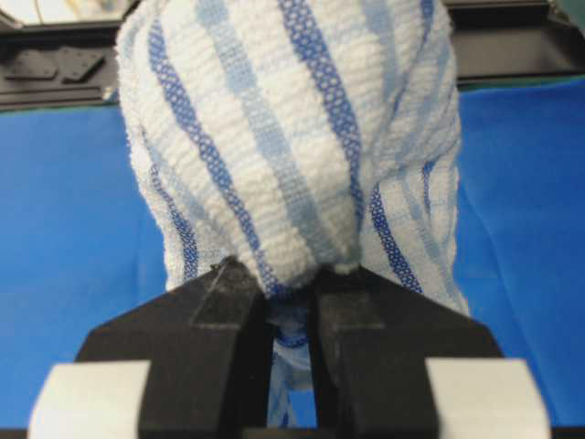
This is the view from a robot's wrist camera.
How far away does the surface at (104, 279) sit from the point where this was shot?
Approximately 46.6 centimeters.
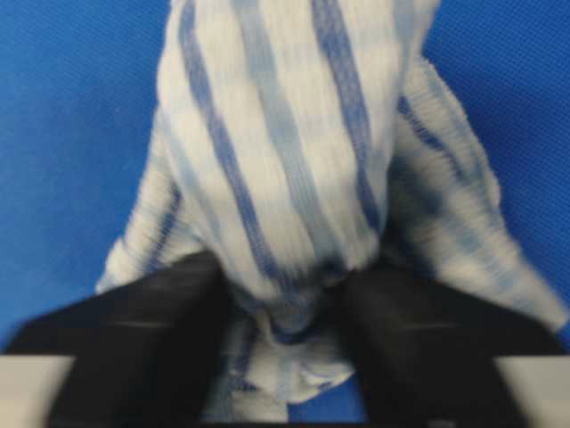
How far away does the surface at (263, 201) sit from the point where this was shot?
Approximately 11.5 centimeters.
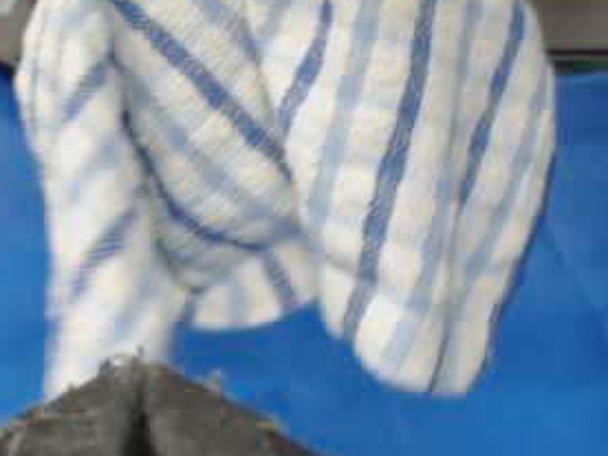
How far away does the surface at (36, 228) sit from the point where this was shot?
Approximately 63.6 centimeters.
